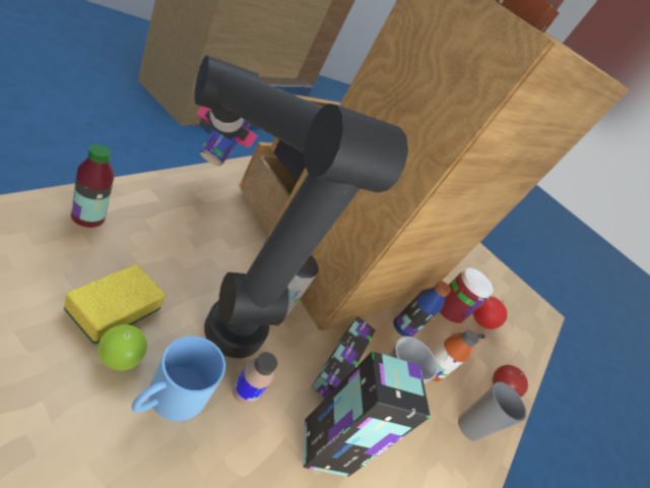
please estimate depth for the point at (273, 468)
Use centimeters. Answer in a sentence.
The point at (273, 468) sits 58.6 centimetres from the camera.
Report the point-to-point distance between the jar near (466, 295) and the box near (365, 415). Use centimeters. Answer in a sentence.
The real-world distance between the jar near (466, 295) and the box near (365, 415) is approximately 54.0 centimetres.
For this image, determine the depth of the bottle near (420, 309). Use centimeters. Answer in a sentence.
The scene depth at the bottle near (420, 309) is 85.3 centimetres.
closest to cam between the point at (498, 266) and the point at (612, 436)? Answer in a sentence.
Of the point at (498, 266) and the point at (612, 436), nearest the camera position is the point at (498, 266).
